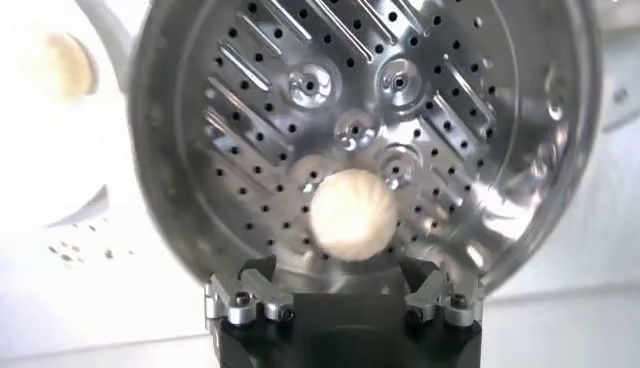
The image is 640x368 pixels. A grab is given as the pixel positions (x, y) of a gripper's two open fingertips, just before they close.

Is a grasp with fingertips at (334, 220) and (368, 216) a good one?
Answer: No

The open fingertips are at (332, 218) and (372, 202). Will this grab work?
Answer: No

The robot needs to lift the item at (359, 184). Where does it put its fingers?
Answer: [[303, 229], [401, 190]]

